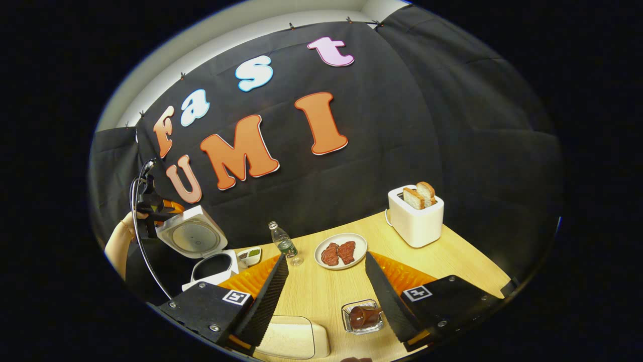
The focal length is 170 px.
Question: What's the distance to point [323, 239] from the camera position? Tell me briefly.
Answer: Around 69.6 cm.

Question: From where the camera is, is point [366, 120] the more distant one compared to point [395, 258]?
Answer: Yes

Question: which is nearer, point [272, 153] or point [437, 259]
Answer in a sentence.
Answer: The nearer one is point [437, 259].

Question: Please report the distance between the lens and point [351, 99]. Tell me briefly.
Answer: 65.9 cm or so.

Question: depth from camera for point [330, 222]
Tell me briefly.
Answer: 83.4 cm from the camera.

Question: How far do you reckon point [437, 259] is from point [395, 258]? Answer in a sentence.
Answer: It comes to 14.0 cm.

